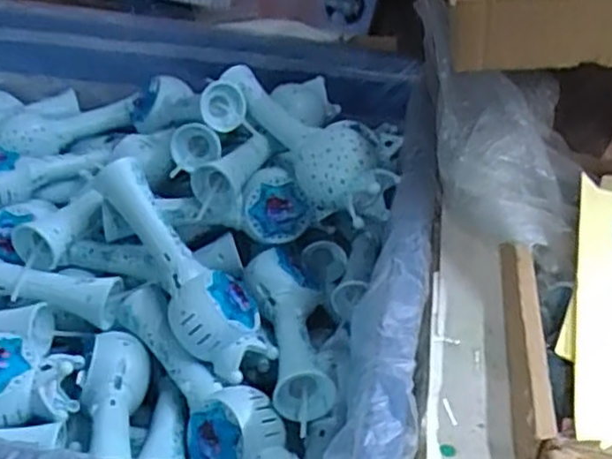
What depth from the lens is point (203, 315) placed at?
588 millimetres

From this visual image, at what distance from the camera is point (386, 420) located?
41.7 centimetres

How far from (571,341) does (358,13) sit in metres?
0.66

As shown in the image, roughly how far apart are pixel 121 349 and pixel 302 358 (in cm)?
17.5

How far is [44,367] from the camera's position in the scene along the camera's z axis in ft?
1.84

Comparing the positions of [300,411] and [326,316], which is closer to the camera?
[300,411]

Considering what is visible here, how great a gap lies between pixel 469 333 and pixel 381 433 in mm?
133

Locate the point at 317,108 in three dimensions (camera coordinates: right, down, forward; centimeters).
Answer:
(1.3, -13.9, 79.5)

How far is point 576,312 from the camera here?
17.59 inches

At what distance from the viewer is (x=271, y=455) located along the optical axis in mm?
541

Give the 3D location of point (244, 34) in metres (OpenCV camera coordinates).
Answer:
(-0.074, -0.233, 0.831)

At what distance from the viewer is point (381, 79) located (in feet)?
2.79

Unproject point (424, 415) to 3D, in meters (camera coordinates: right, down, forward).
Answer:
(0.077, 0.121, 0.453)

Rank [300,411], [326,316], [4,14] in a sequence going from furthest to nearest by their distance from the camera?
[4,14]
[326,316]
[300,411]

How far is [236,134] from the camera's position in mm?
735

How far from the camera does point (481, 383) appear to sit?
0.47m

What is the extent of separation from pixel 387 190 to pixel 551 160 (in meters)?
0.15

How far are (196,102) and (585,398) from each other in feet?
1.67

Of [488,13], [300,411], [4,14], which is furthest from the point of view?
[4,14]

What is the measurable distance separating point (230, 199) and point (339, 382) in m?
0.22

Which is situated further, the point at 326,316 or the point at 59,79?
the point at 59,79

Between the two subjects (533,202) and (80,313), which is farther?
(80,313)

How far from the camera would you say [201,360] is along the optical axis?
602 mm
